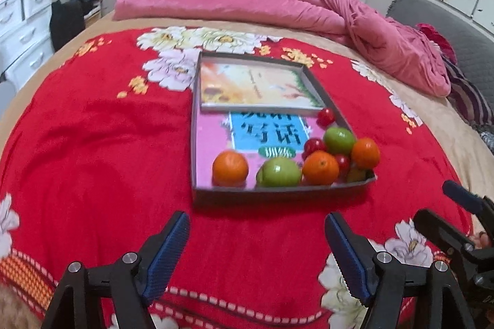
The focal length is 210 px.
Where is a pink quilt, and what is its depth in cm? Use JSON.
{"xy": [326, 10], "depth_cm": 69.3}
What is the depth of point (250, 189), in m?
0.197
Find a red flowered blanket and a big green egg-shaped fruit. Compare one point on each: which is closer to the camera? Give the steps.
Red flowered blanket: at (91, 176), depth ≈ 18.9 cm
Big green egg-shaped fruit: at (339, 141), depth ≈ 27.0 cm
Depths: 18.9 < 27.0
Answer: red flowered blanket
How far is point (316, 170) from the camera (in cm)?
22.0
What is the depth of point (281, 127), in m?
0.309
